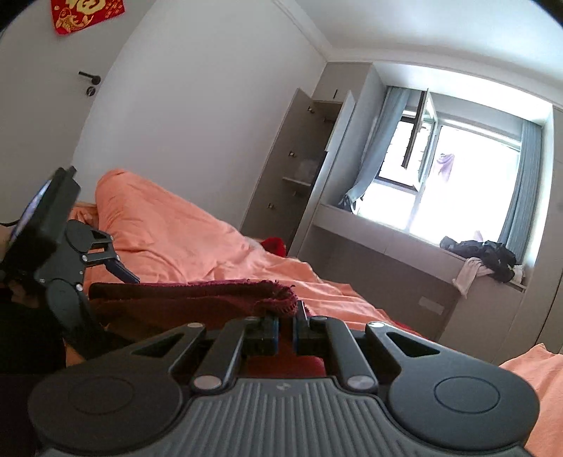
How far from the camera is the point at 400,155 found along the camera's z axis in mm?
2538

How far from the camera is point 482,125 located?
1.871m

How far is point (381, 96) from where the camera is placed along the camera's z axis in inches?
94.82

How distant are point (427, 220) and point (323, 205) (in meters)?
1.179

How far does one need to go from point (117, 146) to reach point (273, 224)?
1723 millimetres

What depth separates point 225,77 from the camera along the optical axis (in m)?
1.698

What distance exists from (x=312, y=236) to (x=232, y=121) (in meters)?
1.209

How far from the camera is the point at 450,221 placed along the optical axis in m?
2.306

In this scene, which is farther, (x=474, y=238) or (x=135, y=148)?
(x=474, y=238)

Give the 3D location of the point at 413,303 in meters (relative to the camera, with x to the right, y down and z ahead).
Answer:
(1.174, 0.540, 2.144)

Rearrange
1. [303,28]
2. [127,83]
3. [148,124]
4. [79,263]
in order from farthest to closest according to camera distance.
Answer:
[303,28], [148,124], [127,83], [79,263]

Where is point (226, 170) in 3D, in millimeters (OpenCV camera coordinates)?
(-484, -614, 2080)

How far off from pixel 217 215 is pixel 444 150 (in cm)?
254.5

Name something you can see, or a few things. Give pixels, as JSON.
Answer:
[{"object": "maroon garment", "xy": [197, 298]}]

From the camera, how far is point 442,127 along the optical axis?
7.423ft

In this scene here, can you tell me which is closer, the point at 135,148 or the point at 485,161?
the point at 135,148

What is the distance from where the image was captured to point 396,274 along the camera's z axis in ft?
7.420

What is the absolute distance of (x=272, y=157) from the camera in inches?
93.18
